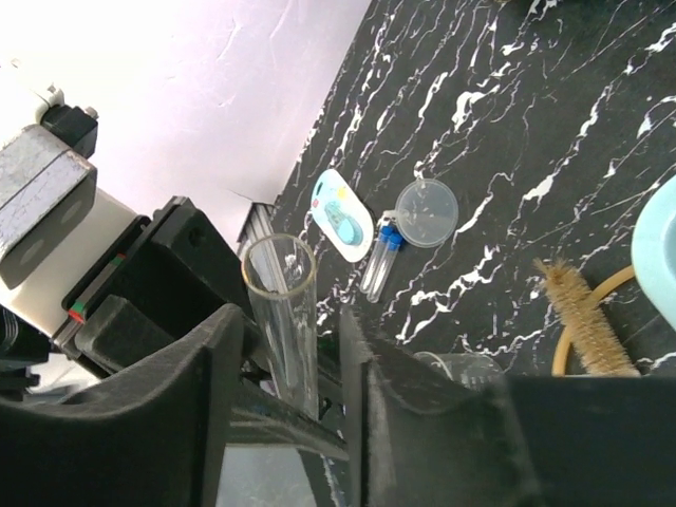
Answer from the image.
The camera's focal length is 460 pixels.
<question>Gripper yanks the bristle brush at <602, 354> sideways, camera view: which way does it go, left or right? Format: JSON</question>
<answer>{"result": "left"}</answer>
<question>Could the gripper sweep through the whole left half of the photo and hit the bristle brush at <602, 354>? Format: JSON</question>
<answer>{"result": "no"}</answer>
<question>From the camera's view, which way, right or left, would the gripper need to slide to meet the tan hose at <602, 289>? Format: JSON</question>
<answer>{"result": "right"}</answer>
